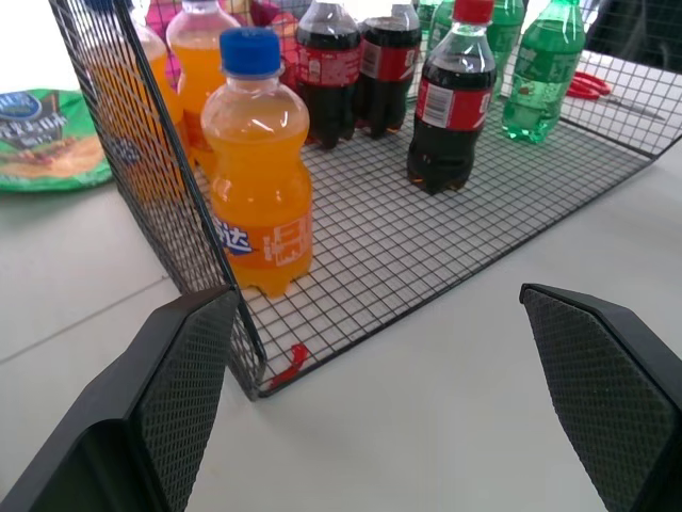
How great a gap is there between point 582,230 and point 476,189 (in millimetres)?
98

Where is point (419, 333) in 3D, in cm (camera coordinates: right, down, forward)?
(5.1, 4.9, 26.8)

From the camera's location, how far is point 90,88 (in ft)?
0.92

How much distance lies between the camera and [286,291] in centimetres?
29.2

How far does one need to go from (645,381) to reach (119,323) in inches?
10.99

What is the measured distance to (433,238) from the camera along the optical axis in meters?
0.34

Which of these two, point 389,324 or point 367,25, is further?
point 367,25

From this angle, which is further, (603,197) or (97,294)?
(603,197)

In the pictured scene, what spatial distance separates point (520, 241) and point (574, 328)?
0.900 ft

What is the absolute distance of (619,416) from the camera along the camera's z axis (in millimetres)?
68

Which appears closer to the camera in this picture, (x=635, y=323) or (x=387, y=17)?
(x=635, y=323)

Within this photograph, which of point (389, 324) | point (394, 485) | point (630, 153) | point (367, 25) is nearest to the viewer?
point (394, 485)

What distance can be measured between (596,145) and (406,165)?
23.7 centimetres

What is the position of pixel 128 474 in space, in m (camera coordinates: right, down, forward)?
(-0.031, 0.032, 0.061)

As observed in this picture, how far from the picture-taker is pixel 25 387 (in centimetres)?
23.4

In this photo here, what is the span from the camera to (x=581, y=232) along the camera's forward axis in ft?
1.15

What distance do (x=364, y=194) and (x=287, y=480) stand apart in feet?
0.82

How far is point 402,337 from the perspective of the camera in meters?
0.27

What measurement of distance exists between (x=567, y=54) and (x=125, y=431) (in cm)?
48.1

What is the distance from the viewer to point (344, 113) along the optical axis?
1.346 feet

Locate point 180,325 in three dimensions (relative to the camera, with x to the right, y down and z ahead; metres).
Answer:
(-0.028, 0.012, 0.075)

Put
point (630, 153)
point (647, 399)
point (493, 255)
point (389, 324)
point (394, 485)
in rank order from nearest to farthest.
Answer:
1. point (647, 399)
2. point (394, 485)
3. point (389, 324)
4. point (493, 255)
5. point (630, 153)

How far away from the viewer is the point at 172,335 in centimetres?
7.2
